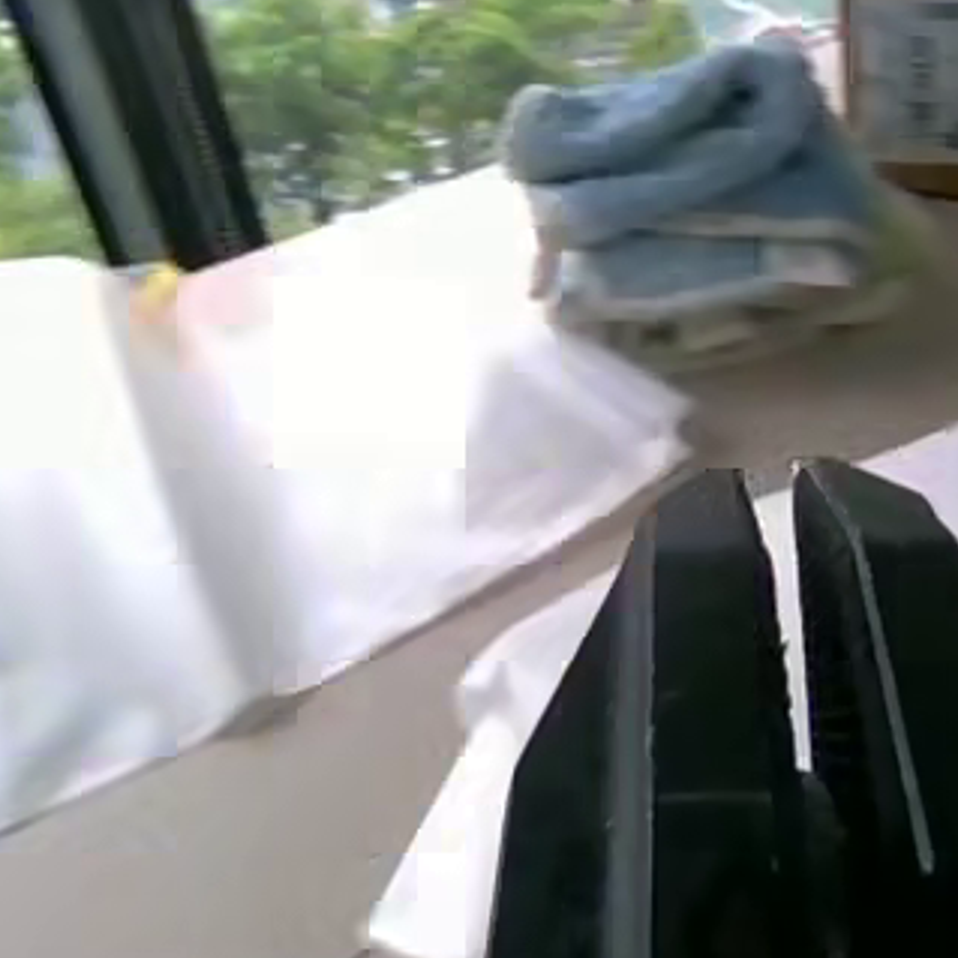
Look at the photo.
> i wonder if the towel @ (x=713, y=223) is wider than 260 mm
no
